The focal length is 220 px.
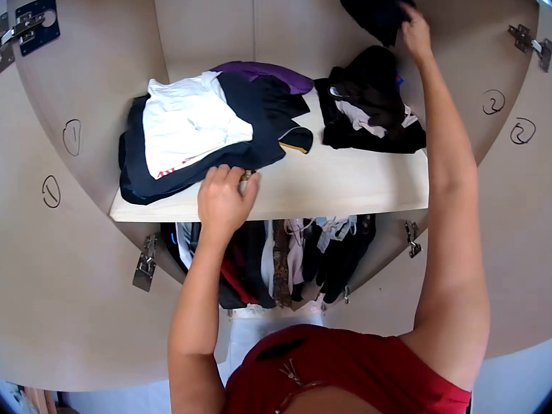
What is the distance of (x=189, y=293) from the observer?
0.318 meters

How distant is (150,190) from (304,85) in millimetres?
547

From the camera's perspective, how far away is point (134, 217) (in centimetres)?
37.0

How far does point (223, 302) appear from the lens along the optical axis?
0.978 meters

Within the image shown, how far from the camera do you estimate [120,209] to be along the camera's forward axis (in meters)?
0.368

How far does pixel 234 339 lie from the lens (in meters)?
1.515

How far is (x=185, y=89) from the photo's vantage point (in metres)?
0.443

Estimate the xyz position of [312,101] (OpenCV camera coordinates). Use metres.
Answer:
(0.113, -0.317, 0.610)

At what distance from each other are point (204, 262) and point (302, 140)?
1.089ft

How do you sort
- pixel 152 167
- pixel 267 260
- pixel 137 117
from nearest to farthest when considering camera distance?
1. pixel 152 167
2. pixel 137 117
3. pixel 267 260

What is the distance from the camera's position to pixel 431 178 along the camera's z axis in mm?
276

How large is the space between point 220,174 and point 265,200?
93 millimetres

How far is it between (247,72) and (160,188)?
1.422 ft

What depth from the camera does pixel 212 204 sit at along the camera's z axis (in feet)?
1.095

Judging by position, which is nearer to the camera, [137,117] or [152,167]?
[152,167]

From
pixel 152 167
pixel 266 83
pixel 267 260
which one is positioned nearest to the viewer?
pixel 152 167

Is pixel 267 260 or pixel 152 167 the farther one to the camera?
pixel 267 260

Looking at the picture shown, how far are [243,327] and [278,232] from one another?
1.285m

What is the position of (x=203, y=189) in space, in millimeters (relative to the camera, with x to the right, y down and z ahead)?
(-117, -27, 344)

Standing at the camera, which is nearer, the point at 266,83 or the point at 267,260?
the point at 266,83

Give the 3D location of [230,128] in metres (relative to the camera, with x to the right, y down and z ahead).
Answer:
(-0.089, -0.154, 0.408)

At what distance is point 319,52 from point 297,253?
0.704 m

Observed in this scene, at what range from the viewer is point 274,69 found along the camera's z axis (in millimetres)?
608
